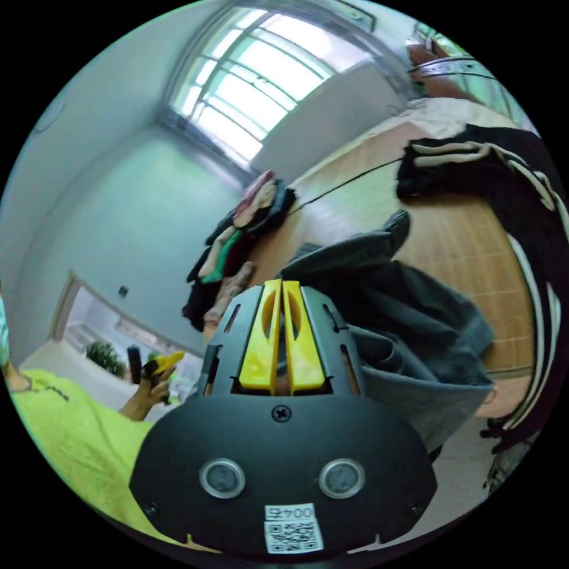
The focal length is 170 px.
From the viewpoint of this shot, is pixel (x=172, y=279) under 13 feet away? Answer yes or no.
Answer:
yes
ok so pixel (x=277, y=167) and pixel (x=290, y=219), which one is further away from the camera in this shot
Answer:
pixel (x=277, y=167)
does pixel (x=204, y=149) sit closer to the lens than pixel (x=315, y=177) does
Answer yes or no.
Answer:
no
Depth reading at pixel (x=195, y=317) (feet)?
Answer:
4.1
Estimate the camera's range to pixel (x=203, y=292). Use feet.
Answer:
4.2
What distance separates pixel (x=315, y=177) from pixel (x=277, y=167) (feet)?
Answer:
5.3
